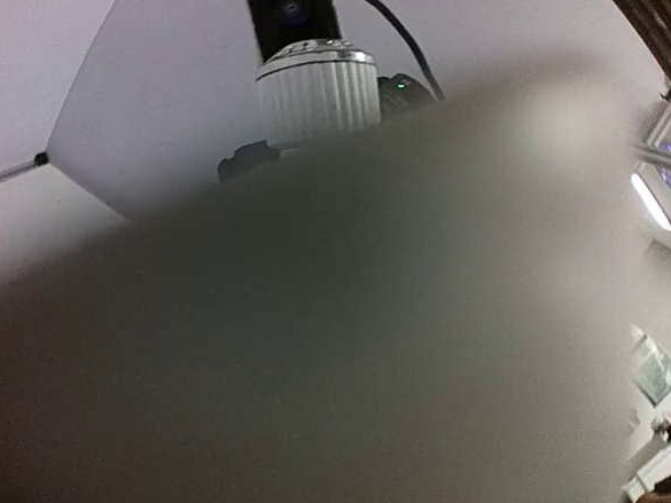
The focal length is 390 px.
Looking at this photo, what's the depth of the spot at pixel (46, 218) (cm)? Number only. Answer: 54.2
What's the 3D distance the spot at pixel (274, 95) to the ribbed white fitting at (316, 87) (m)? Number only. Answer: 0.012
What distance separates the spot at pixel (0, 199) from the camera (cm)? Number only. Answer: 48.9
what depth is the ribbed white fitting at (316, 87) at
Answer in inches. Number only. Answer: 3.8
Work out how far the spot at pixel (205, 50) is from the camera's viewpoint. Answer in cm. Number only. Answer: 60.0
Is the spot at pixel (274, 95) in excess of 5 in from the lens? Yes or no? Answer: no
